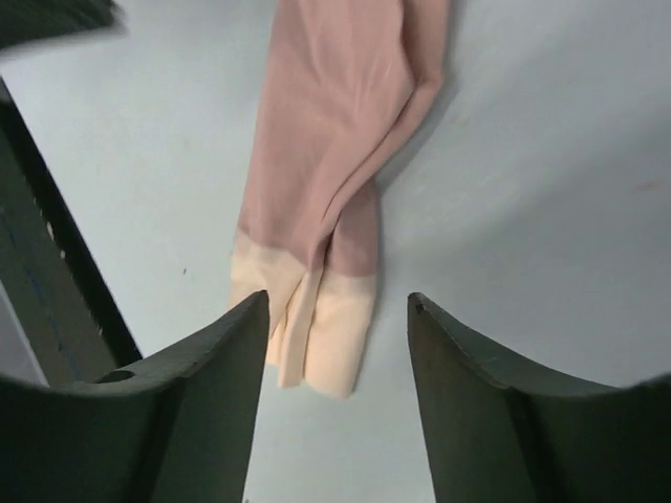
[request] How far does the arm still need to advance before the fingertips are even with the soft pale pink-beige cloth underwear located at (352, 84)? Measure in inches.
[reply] roughly 4.1 inches
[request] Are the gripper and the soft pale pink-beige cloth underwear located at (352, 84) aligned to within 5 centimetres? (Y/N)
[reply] Y
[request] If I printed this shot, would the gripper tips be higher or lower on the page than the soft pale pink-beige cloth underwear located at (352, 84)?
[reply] lower
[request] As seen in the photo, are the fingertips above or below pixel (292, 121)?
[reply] below
